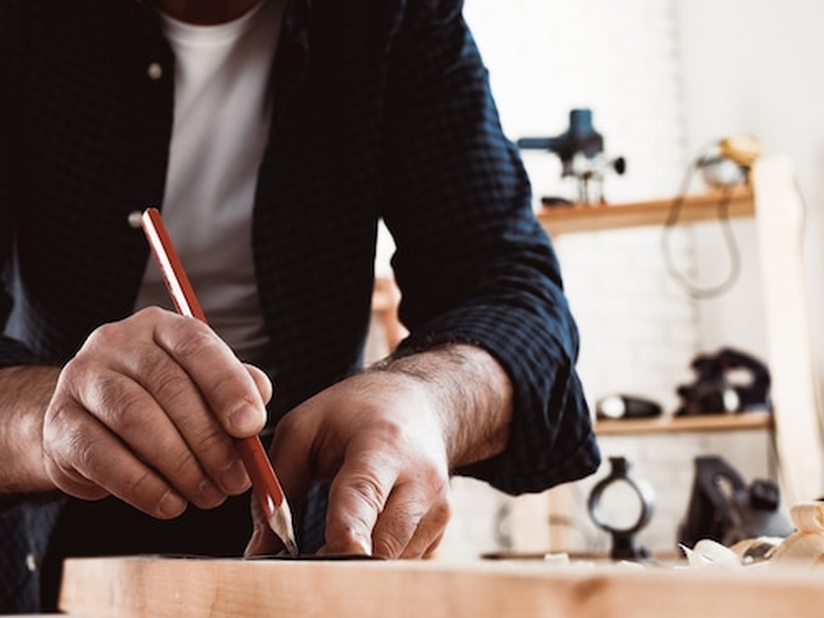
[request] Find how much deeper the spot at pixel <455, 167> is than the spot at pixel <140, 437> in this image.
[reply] 0.28 m
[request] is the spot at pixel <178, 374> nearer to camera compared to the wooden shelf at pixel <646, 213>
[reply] Yes
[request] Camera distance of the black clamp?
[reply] 2.19 m
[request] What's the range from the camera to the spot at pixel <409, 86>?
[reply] 1.49 m
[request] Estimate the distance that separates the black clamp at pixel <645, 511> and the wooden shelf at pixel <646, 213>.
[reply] 0.50 m
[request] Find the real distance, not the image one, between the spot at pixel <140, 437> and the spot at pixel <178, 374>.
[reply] 0.05 m
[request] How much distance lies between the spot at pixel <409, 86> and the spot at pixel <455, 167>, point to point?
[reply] 0.09 m
